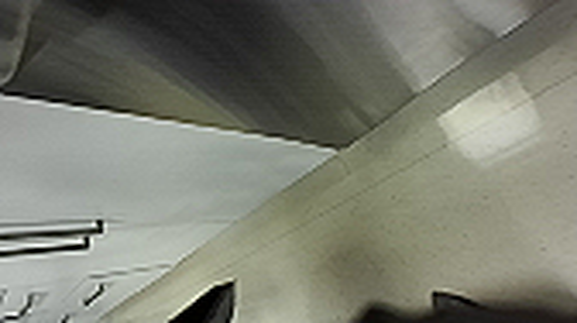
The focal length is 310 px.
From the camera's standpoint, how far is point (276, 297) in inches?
42.55

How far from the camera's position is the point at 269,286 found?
110.9 cm

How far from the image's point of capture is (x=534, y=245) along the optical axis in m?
0.63

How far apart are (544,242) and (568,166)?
0.16 m

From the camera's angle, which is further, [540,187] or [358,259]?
[358,259]

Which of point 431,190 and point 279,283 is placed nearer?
point 431,190

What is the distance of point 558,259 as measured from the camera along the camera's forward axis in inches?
23.54

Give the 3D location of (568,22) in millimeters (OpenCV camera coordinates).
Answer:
(561, -278, 617)

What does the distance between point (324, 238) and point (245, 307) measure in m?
0.49

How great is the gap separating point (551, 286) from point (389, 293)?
13.29 inches

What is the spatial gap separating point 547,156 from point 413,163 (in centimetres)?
26.6

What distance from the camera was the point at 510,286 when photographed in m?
0.64

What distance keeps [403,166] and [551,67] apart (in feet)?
1.19

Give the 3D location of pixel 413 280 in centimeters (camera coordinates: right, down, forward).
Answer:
(31.5, 29.9, 77.4)

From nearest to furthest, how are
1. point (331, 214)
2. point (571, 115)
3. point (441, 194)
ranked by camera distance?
point (571, 115), point (441, 194), point (331, 214)

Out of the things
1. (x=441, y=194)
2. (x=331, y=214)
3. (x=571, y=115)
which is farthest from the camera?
(x=331, y=214)

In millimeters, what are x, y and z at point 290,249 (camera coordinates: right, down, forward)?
(8, 302, 1054)

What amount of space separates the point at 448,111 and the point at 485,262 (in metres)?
0.36

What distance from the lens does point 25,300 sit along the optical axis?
46.29 inches

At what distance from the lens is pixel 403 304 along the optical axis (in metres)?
0.78

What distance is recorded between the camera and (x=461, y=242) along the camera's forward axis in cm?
71.5

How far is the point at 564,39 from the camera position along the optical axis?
0.62 m

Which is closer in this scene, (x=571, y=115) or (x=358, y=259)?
(x=571, y=115)
